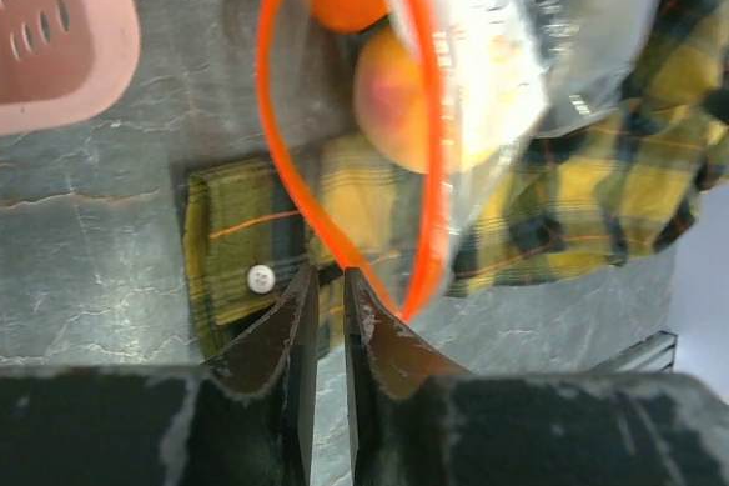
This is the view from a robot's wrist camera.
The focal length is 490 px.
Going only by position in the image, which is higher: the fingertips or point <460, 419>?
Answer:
The fingertips are higher in the image.
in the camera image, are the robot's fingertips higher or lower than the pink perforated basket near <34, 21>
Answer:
The robot's fingertips are lower in the camera image.
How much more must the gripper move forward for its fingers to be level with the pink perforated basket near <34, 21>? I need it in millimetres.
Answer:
Something like 36 mm.
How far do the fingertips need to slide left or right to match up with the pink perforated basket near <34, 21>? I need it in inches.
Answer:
Maybe 2.9 in left.
